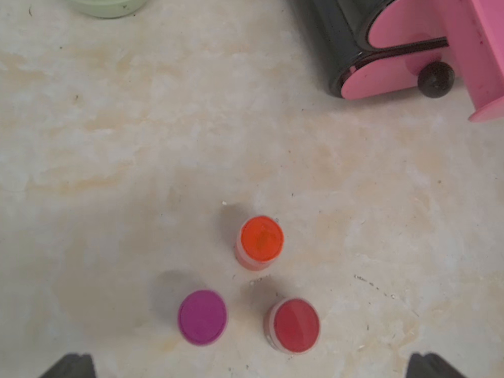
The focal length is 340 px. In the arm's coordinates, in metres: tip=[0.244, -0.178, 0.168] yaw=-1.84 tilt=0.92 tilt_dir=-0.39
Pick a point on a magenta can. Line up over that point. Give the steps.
Magenta can: at (201, 317)
Spot straight below the gripper: (205, 348)
Error right in the image ~ -0.005 m
Error up in the image ~ 0.017 m
Image right, in the arm's axes = (cos(yaw), sin(yaw)) = (cos(-1.84), sin(-1.84)) = (-0.266, -0.964)
Image up, in the arm's axes = (-sin(yaw), cos(yaw)) = (0.964, -0.266)
Move = error right * image right + error up * image up = -0.005 * (-0.266, -0.964) + 0.017 * (0.964, -0.266) = (0.018, 0.000) m
Goal = tip + move = (0.244, -0.178) + (0.018, 0.000) = (0.262, -0.178) m
Distance to move = sqrt(0.018**2 + 0.000**2) = 0.018 m
Already lined up (within 0.02 m)? 0.018 < 0.02, so yes
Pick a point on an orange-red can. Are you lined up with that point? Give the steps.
Orange-red can: at (261, 242)
Spot straight below the gripper: (205, 348)
Error right in the image ~ 0.035 m
Error up in the image ~ 0.061 m
Image right, in the arm's axes = (cos(yaw), sin(yaw)) = (cos(-1.84), sin(-1.84)) = (-0.266, -0.964)
Image up, in the arm's axes = (-sin(yaw), cos(yaw)) = (0.964, -0.266)
Move = error right * image right + error up * image up = 0.035 * (-0.266, -0.964) + 0.061 * (0.964, -0.266) = (0.049, -0.050) m
Goal = tip + move = (0.244, -0.178) + (0.049, -0.050) = (0.293, -0.228) m
Distance to move = sqrt(0.049**2 + (-0.050)**2) = 0.070 m
Lined up (within 0.02 m)? 0.070 >= 0.02, so no
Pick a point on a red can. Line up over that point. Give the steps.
Red can: at (291, 324)
Spot straight below the gripper: (205, 348)
Error right in the image ~ 0.052 m
Error up in the image ~ 0.013 m
Image right, in the arm's axes = (cos(yaw), sin(yaw)) = (cos(-1.84), sin(-1.84)) = (-0.266, -0.964)
Image up, in the arm's axes = (-sin(yaw), cos(yaw)) = (0.964, -0.266)
Move = error right * image right + error up * image up = 0.052 * (-0.266, -0.964) + 0.013 * (0.964, -0.266) = (-0.001, -0.054) m
Goal = tip + move = (0.244, -0.178) + (-0.001, -0.054) = (0.243, -0.232) m
Distance to move = sqrt((-0.001)**2 + (-0.054)**2) = 0.054 m
Already lined up (within 0.02 m)? 0.054 >= 0.02, so no
